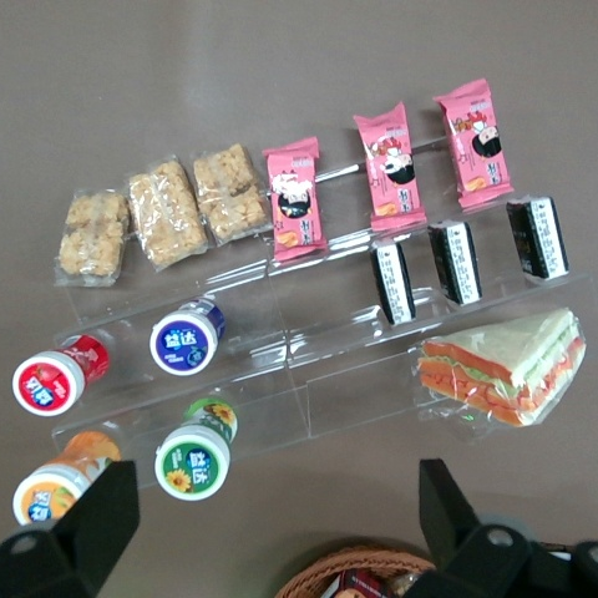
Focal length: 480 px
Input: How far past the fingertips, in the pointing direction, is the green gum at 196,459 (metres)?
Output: roughly 0.197 metres
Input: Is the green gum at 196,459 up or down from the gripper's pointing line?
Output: down
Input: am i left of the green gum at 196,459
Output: no
